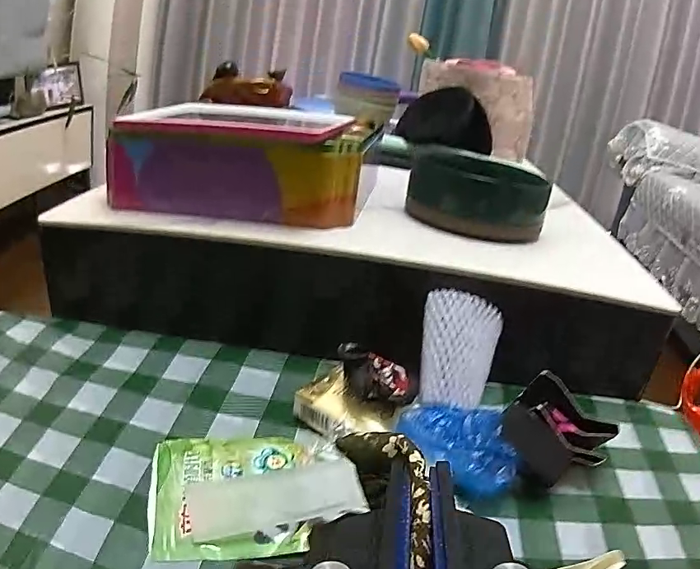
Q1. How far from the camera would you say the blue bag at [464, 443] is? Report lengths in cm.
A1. 28.0 cm

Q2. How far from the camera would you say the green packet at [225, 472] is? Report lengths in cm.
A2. 29.1 cm

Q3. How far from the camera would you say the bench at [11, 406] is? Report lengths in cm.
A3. 32.2 cm

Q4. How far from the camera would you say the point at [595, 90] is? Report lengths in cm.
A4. 196.2 cm

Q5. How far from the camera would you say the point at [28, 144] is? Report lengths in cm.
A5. 130.9 cm

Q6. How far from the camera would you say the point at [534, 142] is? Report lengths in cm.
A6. 212.3 cm

